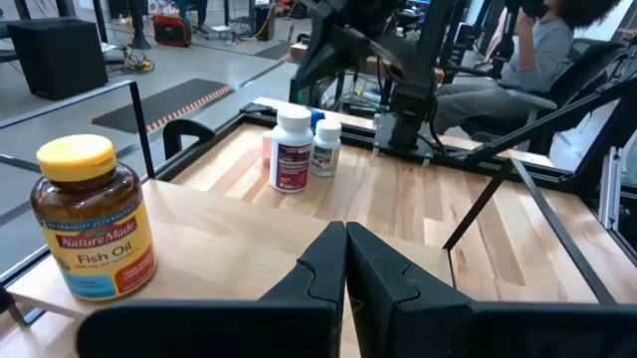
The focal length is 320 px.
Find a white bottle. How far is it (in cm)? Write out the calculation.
Location: (293, 135)
Edges: (289, 192), (292, 108)
Span in pixels = √((292 - 289)² + (192 - 108)²) = 84 px
Real span ≈ 13.3 cm
Distance = focal length · real span / span in pixels = 320 · 13.3 / 84 = 50.7 cm
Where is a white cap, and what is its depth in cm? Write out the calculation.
Location: (293, 115)
Edges: (277, 118), (311, 118)
Span in pixels = 311 - 277 = 34 px
Real span ≈ 5.0 cm
Distance = focal length · real span / span in pixels = 320 · 5.0 / 34 = 47.1 cm
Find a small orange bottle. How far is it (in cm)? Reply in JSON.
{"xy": [87, 197], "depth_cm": 23.1}
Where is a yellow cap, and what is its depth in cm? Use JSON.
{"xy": [76, 157], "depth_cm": 22.3}
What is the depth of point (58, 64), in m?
2.498
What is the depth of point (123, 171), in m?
0.260
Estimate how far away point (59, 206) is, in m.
0.225
